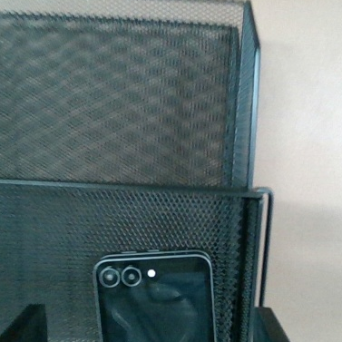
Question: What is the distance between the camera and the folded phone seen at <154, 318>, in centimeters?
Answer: Depth: 21.0 cm.

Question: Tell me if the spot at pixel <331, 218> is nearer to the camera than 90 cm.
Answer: yes

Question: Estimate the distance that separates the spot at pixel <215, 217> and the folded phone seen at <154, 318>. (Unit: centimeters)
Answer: About 15.2 cm apart.

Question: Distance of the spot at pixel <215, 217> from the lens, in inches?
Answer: It's roughly 13.6 in from the lens.

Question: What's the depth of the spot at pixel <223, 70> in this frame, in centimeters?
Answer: Close to 33.4 cm.

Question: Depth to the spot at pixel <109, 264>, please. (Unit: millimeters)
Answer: 210 mm, roughly.

